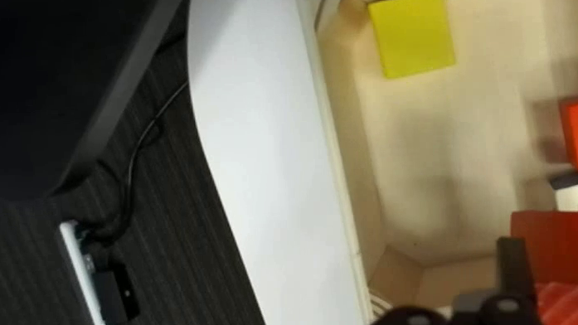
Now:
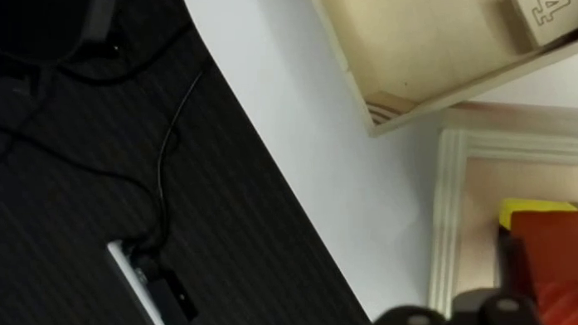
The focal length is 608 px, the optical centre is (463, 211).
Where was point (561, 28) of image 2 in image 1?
out of view
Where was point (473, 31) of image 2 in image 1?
[500, 204]
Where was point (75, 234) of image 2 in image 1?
[29, 205]
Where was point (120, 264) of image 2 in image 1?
[69, 247]
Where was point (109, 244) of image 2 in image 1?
[62, 224]
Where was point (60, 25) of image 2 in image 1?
[31, 165]
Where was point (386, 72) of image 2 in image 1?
[397, 227]
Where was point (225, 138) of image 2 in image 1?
hidden
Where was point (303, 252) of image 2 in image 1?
hidden
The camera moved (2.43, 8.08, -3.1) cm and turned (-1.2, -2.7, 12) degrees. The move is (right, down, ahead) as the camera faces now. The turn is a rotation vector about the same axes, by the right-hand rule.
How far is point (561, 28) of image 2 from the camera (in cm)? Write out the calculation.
Match in image 1: out of view, so can't triangulate
Depth ≈ 29.2 cm
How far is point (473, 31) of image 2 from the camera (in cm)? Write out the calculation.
Match in image 1: (500, 204)
Lens distortion: small
Without the rotation = (500, 204) rotated by (1.2, 2.7, -12) degrees = (525, 181)
Disparity in y = 181 - 31 = 150 px
Pixels from centre = 181 - 211 = -30 px
Depth = (focal length · move down - pixels from centre · move ahead) / disparity = (608 · 8.08 - (-30) · (-3.1)) / 150 = (4912.64 - 93) / 150 = 4819.64 / 150 = 32.1 cm
